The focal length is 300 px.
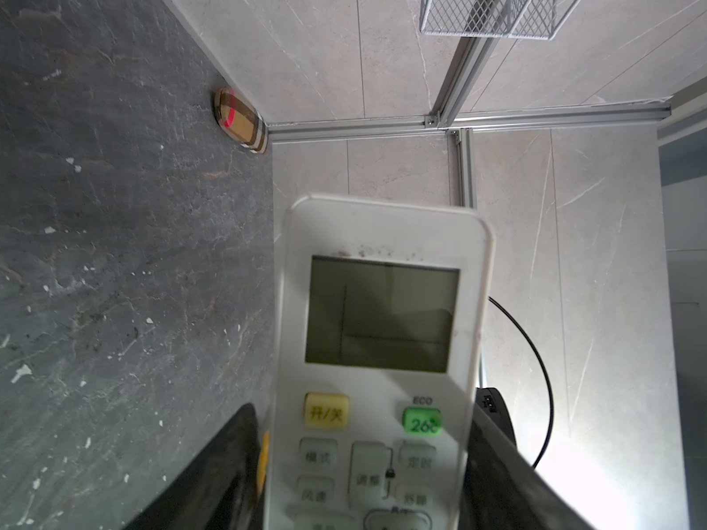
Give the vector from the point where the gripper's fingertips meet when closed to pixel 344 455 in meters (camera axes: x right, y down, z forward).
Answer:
(-0.003, 0.002, -0.012)

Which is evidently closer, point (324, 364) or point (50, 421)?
point (324, 364)

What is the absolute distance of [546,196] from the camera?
71.7 cm

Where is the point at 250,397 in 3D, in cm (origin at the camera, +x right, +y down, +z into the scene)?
(-18.9, 22.7, 56.0)

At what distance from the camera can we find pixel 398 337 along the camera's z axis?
0.079 m

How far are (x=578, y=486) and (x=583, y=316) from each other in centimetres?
37.6

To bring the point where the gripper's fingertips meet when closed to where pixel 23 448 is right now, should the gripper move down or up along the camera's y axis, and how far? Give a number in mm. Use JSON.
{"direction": "down", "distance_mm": 66}

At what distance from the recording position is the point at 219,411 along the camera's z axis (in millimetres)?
449

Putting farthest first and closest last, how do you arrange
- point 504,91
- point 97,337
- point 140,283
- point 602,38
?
1. point 504,91
2. point 602,38
3. point 140,283
4. point 97,337

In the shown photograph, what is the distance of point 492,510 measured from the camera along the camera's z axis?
0.077 metres

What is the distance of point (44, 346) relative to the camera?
0.214 metres

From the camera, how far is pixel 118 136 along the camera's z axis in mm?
274

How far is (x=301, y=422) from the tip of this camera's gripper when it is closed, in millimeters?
21

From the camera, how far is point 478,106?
2.185 feet

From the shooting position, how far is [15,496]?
0.199 m

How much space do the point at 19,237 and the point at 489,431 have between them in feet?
0.947

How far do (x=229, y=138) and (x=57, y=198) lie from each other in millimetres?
310

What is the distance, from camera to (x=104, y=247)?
0.260 metres

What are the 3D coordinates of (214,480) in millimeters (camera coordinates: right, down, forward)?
(-32, 47, 72)

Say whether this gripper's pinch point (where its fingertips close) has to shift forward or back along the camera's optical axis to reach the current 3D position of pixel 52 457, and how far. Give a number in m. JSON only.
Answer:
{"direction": "forward", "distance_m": 0.124}

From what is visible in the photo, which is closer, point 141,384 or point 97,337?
point 97,337

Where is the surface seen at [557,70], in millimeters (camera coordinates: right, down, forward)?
(388, -345, 542)

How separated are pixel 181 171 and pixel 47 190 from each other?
0.531 ft

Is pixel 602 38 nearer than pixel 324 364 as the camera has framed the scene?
No

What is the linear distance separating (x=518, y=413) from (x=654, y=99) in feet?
2.485

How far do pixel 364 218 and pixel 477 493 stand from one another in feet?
0.249

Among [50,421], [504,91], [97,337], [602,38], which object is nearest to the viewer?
[50,421]
